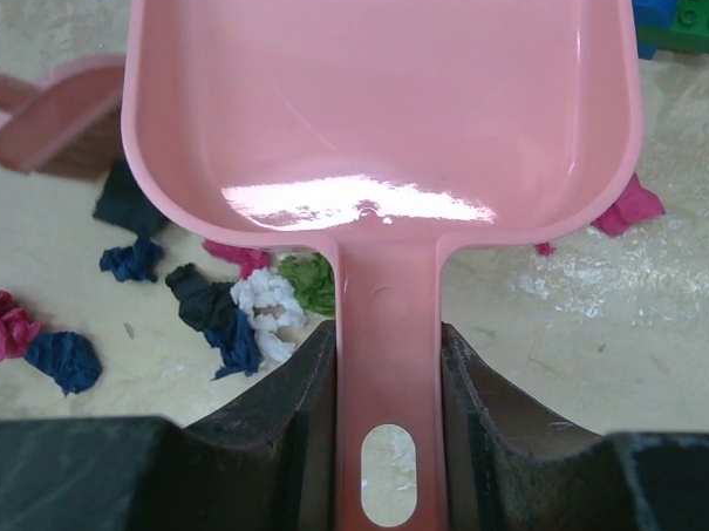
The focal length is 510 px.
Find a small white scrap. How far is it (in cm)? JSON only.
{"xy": [263, 291], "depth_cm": 37.1}
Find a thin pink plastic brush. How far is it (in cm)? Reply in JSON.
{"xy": [52, 133], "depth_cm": 33.3}
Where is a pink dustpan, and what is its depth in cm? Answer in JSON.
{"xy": [387, 124], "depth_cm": 15.4}
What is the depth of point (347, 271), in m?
0.122
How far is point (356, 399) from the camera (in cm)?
12.1
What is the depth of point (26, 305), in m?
0.425
